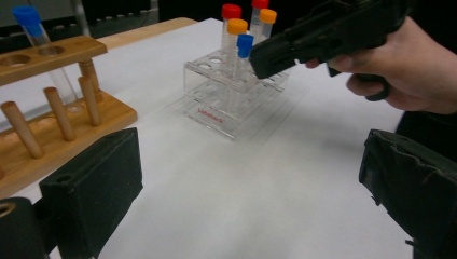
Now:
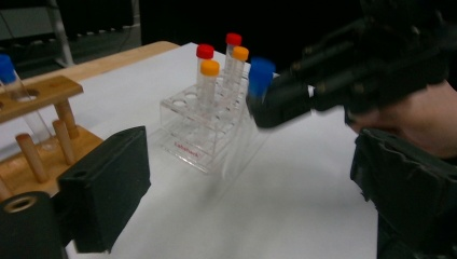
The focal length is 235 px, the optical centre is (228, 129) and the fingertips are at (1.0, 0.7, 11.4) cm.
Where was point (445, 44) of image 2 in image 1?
out of view
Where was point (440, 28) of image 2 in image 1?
out of view
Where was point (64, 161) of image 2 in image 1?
[89, 122]
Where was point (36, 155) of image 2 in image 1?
[64, 114]
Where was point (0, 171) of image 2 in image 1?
[31, 128]
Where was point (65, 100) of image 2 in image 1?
[89, 60]
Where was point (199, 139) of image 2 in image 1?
[225, 104]
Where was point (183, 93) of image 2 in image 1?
[208, 57]
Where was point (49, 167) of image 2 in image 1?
[75, 127]
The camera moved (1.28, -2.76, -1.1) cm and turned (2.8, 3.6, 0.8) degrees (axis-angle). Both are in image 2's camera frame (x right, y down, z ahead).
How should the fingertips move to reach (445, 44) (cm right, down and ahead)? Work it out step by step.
In image 1: out of view, so can't triangulate
Depth by eye ≈ 14.0 cm
Right of the camera = (x - centre x) · depth / focal length = (445 - 228) · 14.0 / 235 = 12.9 cm
Down from the camera = (y - centre y) · depth / focal length = (44 - 129) · 14.0 / 235 = -5.1 cm
Offset = (right, down, depth) - fingertips = (12.9, -5.1, 14.0) - (1.0, 0.7, 11.4) = (11.9, -5.8, 2.6) cm
Is that point where the fingertips would close? no
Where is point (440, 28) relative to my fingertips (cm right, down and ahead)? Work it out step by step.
In image 1: out of view, so can't triangulate
Depth by eye ≈ 14.2 cm
Right of the camera = (x - centre x) · depth / focal length = (440 - 228) · 14.2 / 235 = 12.8 cm
Down from the camera = (y - centre y) · depth / focal length = (28 - 129) · 14.2 / 235 = -6.1 cm
Offset = (right, down, depth) - fingertips = (12.8, -6.1, 14.2) - (1.0, 0.7, 11.4) = (11.8, -6.8, 2.8) cm
Is that point where the fingertips would close? no
